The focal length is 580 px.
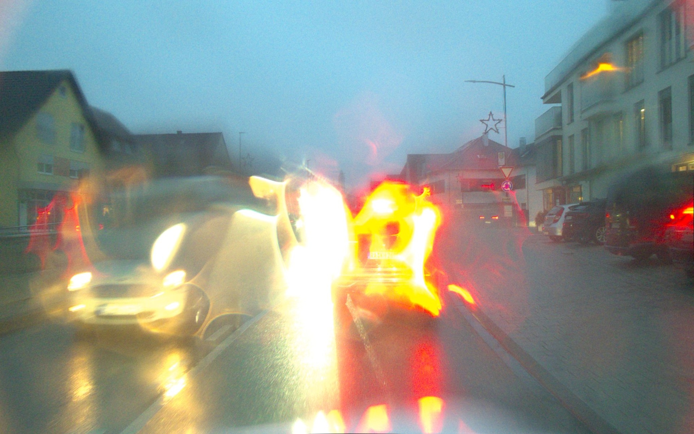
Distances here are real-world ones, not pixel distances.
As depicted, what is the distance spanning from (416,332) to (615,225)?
332 inches

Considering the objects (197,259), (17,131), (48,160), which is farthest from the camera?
(48,160)

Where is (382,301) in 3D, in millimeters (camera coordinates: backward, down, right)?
(-8949, 1285, 456)

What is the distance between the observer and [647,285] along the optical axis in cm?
1090

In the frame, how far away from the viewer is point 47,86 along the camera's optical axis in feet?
146

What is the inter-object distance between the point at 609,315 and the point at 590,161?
86.9ft

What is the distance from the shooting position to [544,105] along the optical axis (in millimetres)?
42794

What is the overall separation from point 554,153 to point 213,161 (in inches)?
2020

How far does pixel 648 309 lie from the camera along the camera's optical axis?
8.66 metres

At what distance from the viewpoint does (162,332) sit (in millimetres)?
7908

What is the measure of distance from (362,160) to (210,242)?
2661 mm

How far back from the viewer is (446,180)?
78.7 meters

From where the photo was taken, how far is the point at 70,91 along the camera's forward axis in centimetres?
4700

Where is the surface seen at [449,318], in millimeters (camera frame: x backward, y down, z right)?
(-8786, 1499, 1455)

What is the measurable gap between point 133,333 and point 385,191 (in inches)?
162

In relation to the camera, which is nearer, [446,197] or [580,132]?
[580,132]

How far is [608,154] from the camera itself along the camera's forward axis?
30345mm

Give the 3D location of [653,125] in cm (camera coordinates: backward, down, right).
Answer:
(-2507, -360, 1292)

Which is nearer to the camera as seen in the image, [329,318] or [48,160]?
[329,318]

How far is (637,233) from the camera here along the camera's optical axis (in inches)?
516

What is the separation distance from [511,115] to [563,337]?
1053 inches

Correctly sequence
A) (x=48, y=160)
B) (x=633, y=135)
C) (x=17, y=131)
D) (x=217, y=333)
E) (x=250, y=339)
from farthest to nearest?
(x=48, y=160) > (x=17, y=131) > (x=633, y=135) > (x=217, y=333) > (x=250, y=339)

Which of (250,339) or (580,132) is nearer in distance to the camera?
(250,339)
